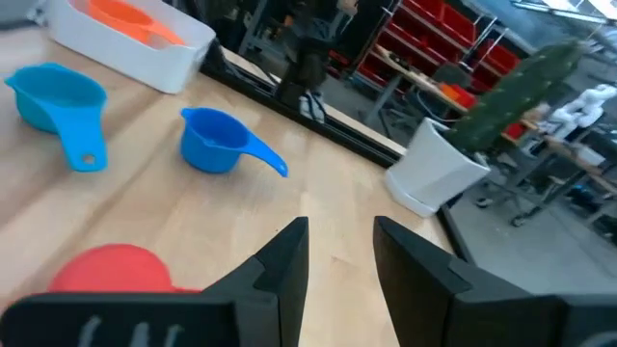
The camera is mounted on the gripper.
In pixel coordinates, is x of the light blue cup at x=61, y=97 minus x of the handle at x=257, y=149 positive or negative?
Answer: Negative.
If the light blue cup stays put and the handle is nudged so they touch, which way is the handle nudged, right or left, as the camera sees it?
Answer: Left.
